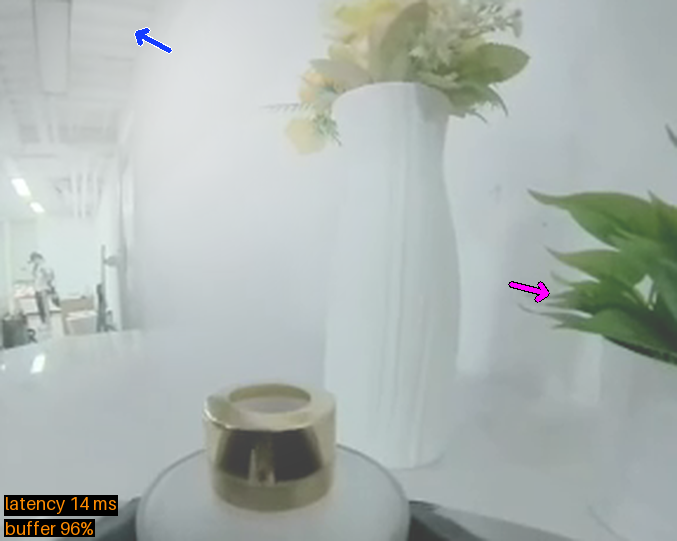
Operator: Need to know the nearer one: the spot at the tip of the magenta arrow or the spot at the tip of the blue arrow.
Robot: the spot at the tip of the magenta arrow
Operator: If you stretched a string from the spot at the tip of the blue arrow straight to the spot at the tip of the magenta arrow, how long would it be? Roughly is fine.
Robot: 10 feet
